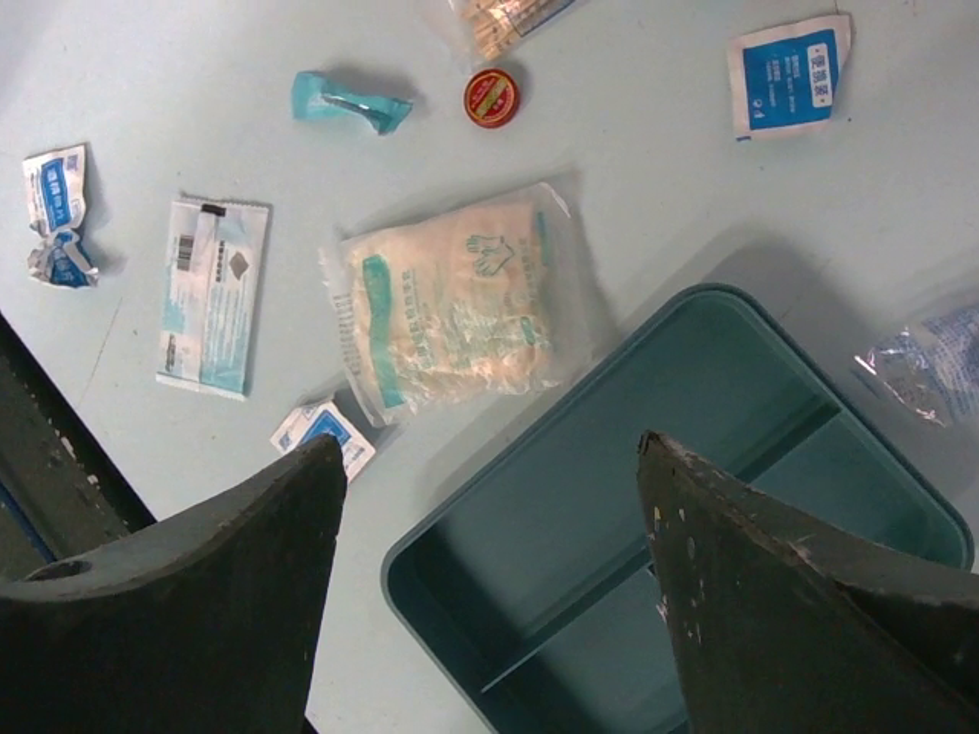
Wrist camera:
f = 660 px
**If grasping right here misses the packet at (x=790, y=57), should the retry be further to the right or left in the camera view?**
Right

**Should someone push the packet at (x=790, y=57) leftward, as the camera sees it, to bring it within the gripper's reach?**
Yes

